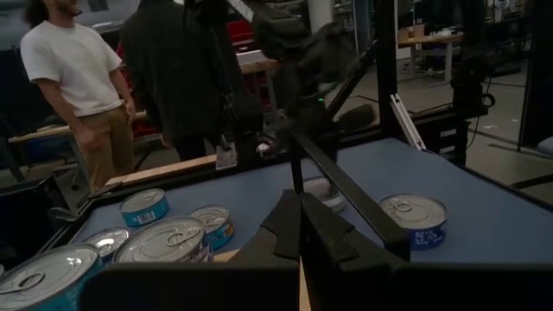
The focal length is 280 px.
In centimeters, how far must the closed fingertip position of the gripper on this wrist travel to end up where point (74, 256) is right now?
28.5

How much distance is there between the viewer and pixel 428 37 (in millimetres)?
4534

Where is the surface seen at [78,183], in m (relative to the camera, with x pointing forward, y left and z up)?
(3.146, 2.273, -0.290)

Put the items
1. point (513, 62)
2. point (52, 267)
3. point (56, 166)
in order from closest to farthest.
point (52, 267), point (56, 166), point (513, 62)

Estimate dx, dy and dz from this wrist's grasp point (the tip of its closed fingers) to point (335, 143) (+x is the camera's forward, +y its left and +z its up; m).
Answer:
(0.349, -0.084, 0.042)

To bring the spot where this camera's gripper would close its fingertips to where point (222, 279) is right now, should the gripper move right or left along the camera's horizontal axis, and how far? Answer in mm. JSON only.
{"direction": "left", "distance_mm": 17}

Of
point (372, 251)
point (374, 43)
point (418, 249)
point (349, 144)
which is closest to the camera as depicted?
point (372, 251)

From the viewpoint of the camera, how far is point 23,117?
307.8 centimetres

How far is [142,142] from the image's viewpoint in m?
3.68

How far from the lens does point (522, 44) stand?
3.86 meters

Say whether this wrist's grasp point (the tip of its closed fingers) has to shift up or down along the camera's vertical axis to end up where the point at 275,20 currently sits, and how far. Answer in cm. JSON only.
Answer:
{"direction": "up", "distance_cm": 24.1}

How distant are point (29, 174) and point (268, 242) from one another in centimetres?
457.6

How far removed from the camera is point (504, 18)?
3913mm

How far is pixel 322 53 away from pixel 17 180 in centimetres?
415.5

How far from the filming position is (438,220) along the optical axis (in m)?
0.34

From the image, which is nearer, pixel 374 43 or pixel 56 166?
pixel 374 43

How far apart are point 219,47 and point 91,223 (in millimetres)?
451

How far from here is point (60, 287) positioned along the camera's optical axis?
0.24 m

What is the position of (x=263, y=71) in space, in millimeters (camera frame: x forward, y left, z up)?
(2733, 149, 849)

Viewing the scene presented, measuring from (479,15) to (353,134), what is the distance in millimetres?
408

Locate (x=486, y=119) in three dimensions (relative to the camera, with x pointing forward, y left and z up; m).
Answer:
(2.843, -2.134, 0.395)

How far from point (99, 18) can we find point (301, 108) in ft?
15.29

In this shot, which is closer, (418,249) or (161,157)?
(418,249)

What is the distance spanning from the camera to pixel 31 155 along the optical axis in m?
3.30

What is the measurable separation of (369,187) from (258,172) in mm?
257

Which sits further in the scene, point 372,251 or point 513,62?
point 513,62

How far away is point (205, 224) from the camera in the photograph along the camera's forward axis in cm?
43.1
